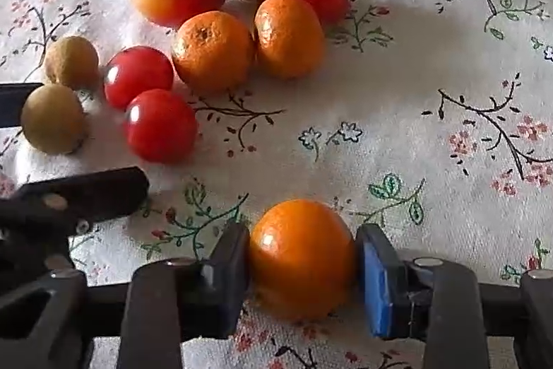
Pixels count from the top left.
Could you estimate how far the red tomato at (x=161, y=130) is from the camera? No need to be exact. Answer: 7 inches
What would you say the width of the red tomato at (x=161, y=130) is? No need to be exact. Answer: 1 inch
